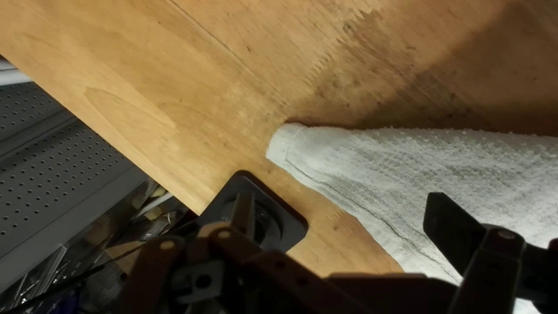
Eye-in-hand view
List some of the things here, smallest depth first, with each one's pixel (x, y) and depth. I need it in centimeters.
- white towel: [384, 178]; 20.5 cm
- black square plastic base: [284, 227]; 26.0 cm
- gray perforated metal panel: [58, 175]; 85.2 cm

